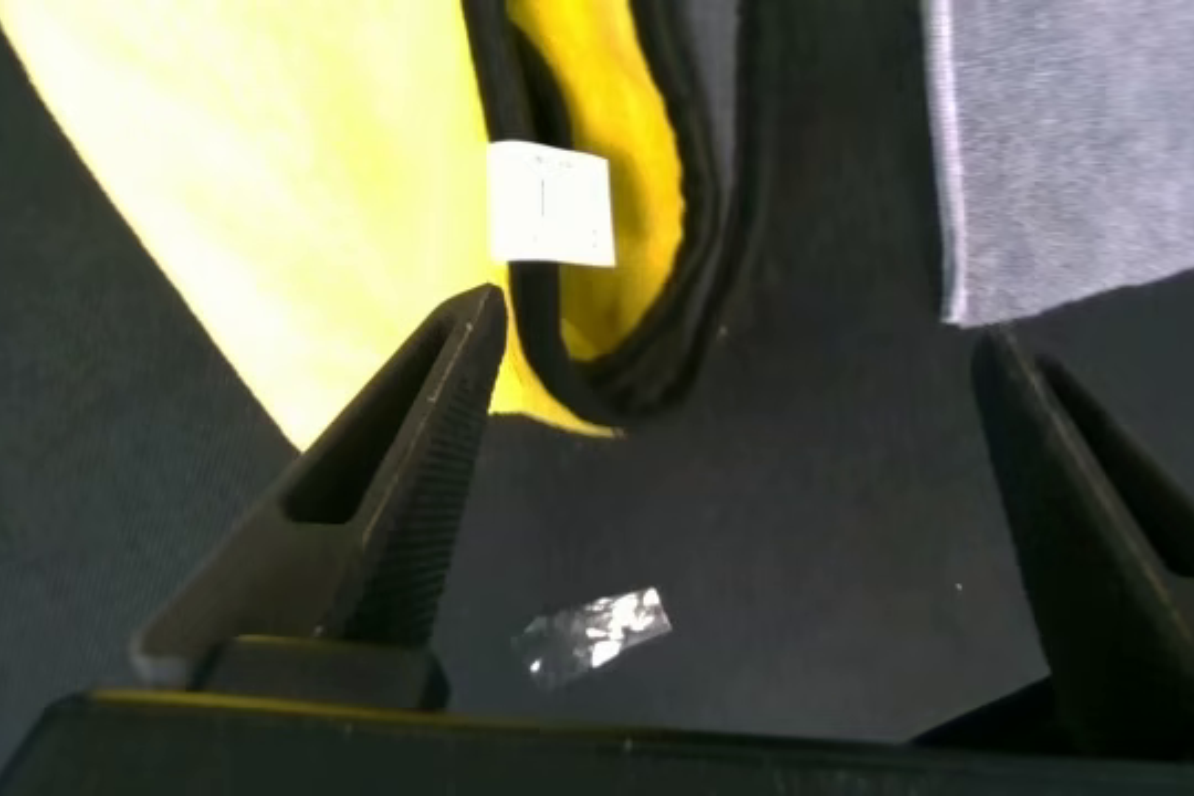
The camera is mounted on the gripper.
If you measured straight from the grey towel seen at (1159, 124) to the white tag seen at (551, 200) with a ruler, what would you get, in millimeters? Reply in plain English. About 207 millimetres, straight-line.
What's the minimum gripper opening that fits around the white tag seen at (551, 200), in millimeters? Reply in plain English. Close to 25 millimetres.
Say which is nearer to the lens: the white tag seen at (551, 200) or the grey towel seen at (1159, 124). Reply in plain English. The white tag.
